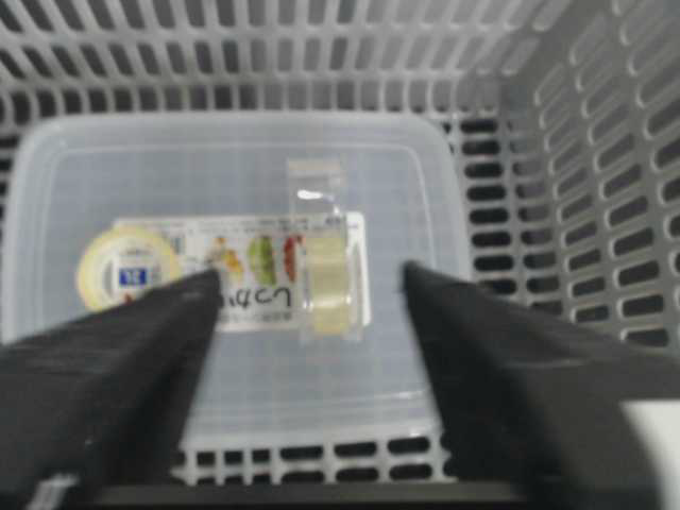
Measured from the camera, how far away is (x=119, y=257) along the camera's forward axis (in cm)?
29.0

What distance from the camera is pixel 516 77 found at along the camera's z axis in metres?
0.392

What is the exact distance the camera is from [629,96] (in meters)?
0.311

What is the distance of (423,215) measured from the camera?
31.0 centimetres

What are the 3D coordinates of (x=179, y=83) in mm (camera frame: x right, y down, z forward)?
(-81, -91, 369)

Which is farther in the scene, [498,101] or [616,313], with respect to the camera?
[498,101]

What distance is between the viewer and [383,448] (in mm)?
323

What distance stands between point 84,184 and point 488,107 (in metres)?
0.238

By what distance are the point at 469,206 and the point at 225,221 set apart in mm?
157

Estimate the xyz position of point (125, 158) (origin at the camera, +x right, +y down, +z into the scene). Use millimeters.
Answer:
(-91, -42, 306)

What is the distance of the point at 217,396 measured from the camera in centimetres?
28.6

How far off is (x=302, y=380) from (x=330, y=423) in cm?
2.2

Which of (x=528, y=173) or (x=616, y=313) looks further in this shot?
(x=528, y=173)

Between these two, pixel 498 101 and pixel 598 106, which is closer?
pixel 598 106

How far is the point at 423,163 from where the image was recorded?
1.035ft

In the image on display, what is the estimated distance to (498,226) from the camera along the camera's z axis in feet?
1.278

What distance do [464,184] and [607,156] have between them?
0.274ft

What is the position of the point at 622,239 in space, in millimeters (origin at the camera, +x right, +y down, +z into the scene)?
(144, -5, 330)

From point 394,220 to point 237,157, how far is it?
3.05 inches

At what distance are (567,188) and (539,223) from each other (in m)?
0.026

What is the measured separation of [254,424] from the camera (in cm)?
28.4
